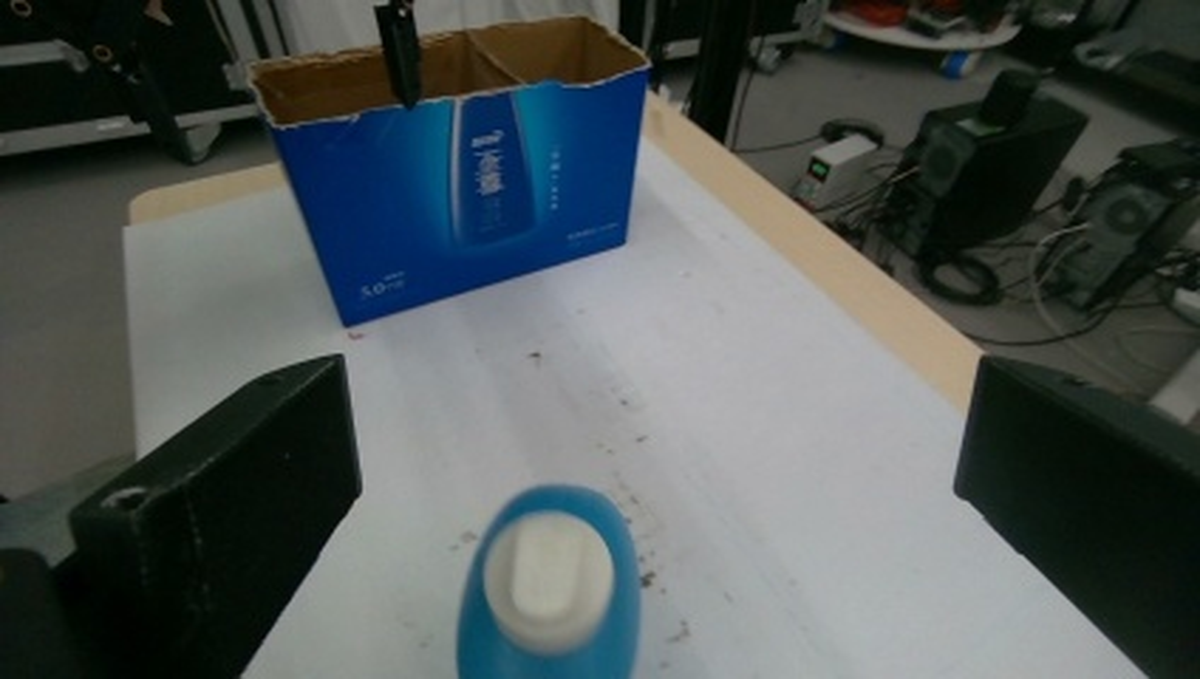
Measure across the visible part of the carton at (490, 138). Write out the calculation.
Physical size ≈ 24.3 cm
Edge pixels: (297, 197), (641, 94)
Size in the image = √((641 − 297)² + (197 − 94)²) = 359 px
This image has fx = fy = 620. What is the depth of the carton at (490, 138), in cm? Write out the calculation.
Distance from the camera = focal length × physical size / size in the image = 620 × 24.3 / 359 = 42.0 cm
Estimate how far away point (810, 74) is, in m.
2.341
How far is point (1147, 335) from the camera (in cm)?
149.2
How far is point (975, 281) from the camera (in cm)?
159.1
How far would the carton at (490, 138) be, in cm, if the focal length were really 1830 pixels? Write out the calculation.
Distance from the camera = focal length × physical size / size in the image = 1830 × 24.3 / 359 = 123.9 cm
